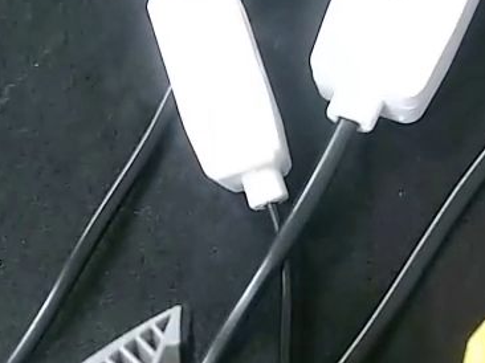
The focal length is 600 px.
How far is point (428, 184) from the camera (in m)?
0.15
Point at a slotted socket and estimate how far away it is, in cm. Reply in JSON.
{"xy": [410, 12], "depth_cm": 13.9}
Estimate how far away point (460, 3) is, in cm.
13.7
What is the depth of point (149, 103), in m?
0.18
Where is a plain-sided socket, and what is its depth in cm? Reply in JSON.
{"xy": [217, 84], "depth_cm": 14.1}
